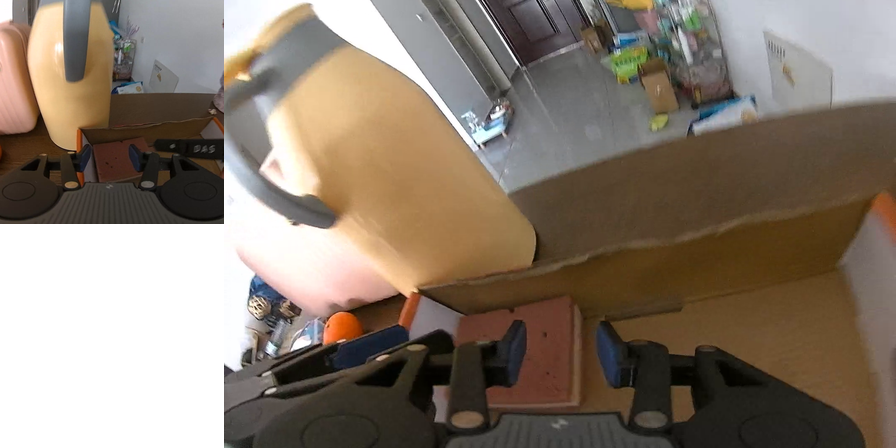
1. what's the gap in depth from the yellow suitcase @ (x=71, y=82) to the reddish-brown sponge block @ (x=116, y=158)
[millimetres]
65 millimeters
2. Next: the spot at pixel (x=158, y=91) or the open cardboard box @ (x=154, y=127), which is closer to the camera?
the open cardboard box @ (x=154, y=127)
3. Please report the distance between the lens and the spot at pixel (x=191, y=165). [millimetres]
71 millimeters
